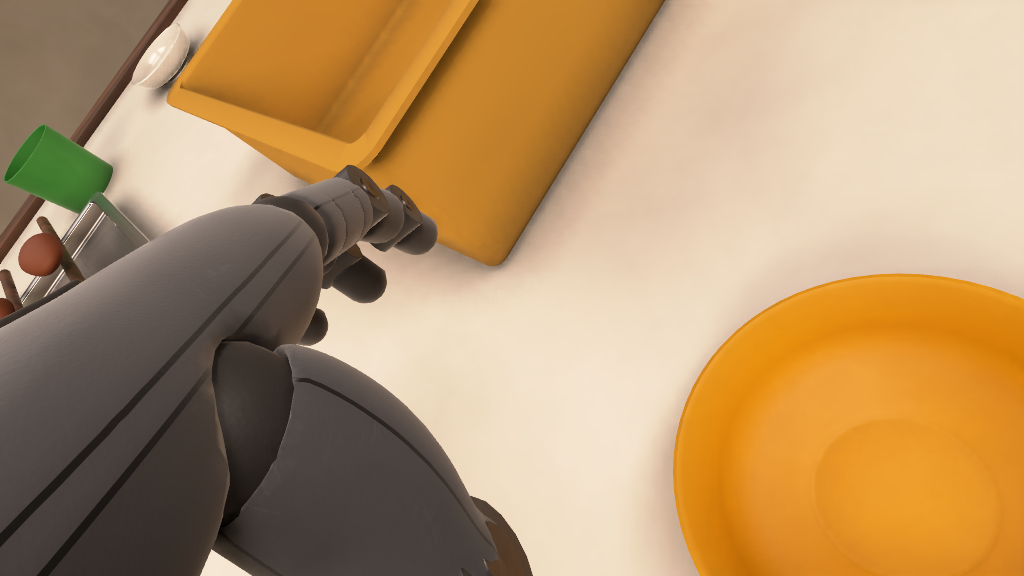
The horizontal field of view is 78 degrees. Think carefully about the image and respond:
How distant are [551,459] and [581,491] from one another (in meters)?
0.025

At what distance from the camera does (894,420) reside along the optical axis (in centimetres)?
24.3

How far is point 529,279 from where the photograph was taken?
391mm

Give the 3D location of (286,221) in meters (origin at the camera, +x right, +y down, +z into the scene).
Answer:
(-0.042, -0.012, 0.118)

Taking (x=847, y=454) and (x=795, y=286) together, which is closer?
(x=847, y=454)

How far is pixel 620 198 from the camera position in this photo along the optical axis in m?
0.378

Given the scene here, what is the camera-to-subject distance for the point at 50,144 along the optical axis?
895mm

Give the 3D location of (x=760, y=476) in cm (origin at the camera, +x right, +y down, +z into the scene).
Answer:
(10.0, 7.6, 25.4)

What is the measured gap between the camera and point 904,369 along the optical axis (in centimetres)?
24.2

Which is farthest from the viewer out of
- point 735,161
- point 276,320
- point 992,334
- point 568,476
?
point 735,161

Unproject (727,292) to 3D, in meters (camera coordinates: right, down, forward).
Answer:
(0.107, 0.002, 0.313)

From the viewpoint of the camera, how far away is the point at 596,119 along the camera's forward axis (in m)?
0.419

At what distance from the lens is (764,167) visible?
332 mm

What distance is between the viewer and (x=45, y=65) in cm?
420.6

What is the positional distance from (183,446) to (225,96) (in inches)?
22.21

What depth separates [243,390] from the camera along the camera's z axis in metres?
0.080

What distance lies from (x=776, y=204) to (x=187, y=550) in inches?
12.27

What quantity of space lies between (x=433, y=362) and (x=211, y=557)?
0.721 ft

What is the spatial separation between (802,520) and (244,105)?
54.2 centimetres

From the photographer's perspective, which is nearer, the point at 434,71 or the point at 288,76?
the point at 434,71

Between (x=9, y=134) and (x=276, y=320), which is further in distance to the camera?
(x=9, y=134)

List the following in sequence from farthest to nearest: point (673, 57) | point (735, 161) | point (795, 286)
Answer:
point (673, 57)
point (735, 161)
point (795, 286)

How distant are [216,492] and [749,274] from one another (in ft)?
0.933
